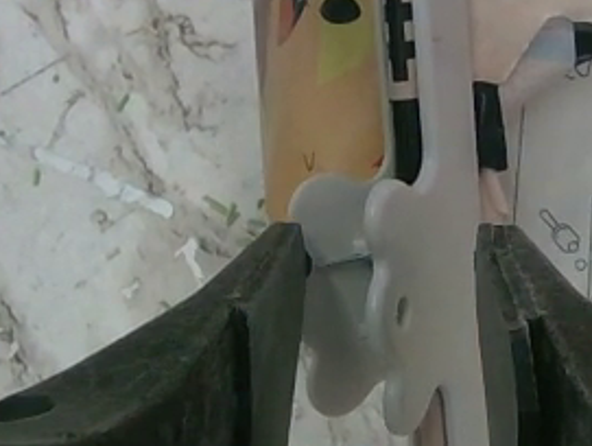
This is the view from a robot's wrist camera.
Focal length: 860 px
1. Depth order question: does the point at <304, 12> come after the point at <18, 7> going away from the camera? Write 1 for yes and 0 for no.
0
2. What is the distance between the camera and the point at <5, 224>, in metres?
Estimated at 0.349 metres.
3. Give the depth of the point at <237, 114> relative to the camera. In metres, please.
I'd estimate 0.325 metres.
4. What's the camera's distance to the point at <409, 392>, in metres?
Roughly 0.156 metres.
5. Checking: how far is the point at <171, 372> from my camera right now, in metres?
Looks like 0.090 metres.
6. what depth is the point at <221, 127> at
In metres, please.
Approximately 0.326 metres.
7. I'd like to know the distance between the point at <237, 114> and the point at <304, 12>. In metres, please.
About 0.127 metres.
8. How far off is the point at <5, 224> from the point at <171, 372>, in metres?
Roughly 0.278 metres in a straight line.
